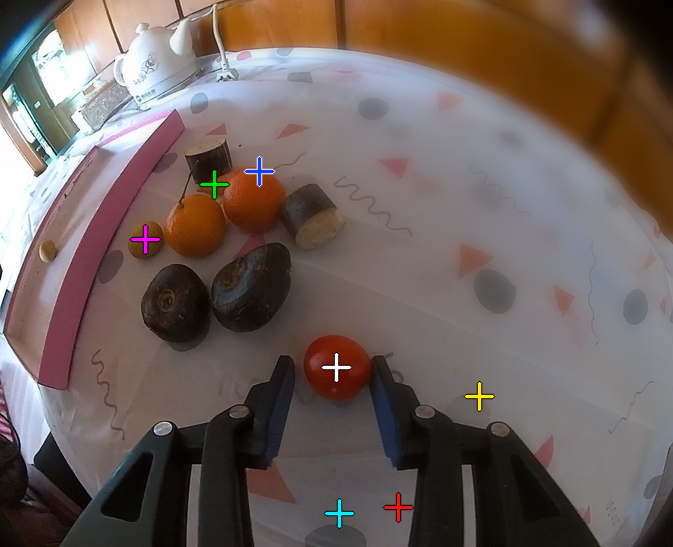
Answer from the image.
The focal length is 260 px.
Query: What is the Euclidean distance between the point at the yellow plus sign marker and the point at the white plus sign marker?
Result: 8.3 cm
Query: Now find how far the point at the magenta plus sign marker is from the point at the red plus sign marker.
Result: 22.2 cm
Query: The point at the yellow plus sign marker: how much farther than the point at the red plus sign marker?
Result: 2.2 cm
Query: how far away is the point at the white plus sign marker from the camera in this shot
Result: 10.4 cm
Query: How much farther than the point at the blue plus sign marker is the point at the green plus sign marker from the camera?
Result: 2.8 cm
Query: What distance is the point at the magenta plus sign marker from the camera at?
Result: 14.2 cm
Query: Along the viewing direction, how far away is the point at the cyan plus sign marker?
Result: 9.3 cm
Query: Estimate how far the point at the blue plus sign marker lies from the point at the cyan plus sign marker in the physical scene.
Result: 19.5 cm
